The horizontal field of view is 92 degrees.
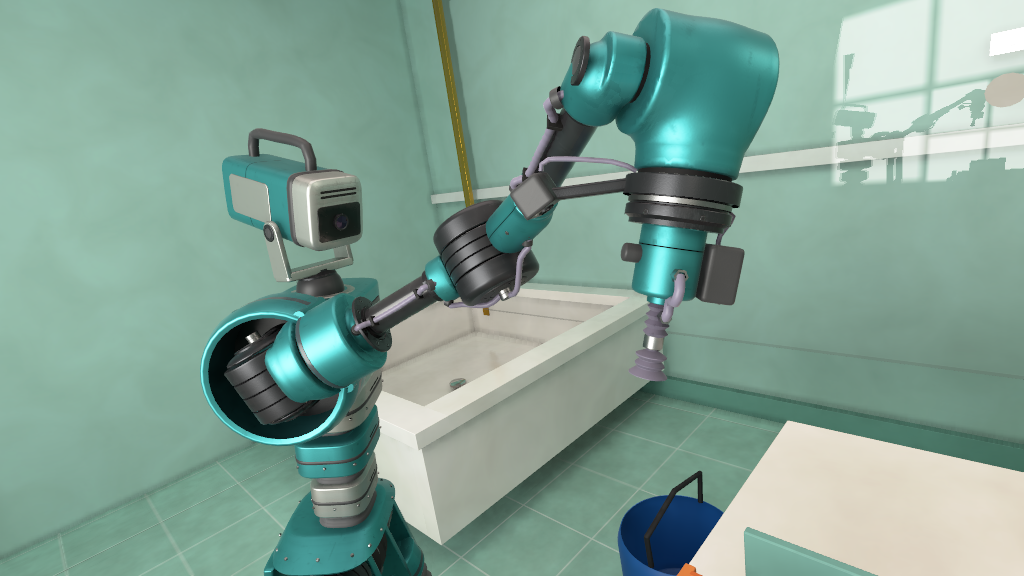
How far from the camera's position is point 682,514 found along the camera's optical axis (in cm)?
166.0

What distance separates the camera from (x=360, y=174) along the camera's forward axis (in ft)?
11.52

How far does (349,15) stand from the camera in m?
3.39

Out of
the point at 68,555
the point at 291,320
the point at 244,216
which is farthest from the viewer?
the point at 68,555

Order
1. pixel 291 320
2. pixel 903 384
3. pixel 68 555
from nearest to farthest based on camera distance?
pixel 291 320 < pixel 903 384 < pixel 68 555

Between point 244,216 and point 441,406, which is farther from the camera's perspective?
point 441,406

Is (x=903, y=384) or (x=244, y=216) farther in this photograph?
(x=903, y=384)

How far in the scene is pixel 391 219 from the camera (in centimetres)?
371.1

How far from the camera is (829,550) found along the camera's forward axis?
0.62 meters

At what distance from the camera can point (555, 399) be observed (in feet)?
7.07

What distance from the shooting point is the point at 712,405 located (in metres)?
2.73

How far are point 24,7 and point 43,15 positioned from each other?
0.06 m

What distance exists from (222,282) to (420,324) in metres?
1.24

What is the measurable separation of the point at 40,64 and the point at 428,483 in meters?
2.65

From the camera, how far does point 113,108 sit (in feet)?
8.28

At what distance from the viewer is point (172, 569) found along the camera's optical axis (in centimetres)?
209.0

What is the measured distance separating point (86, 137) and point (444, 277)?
2.89 metres

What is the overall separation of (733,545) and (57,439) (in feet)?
10.25

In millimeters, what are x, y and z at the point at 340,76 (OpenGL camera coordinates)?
(-1163, 1434, -3366)

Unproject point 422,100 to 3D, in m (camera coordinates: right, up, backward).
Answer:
(-0.681, 1.426, -3.776)

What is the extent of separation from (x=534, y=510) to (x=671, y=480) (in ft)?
2.02

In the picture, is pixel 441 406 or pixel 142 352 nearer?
pixel 441 406

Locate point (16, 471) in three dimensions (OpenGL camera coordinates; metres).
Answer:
(-2.341, -0.867, -2.345)
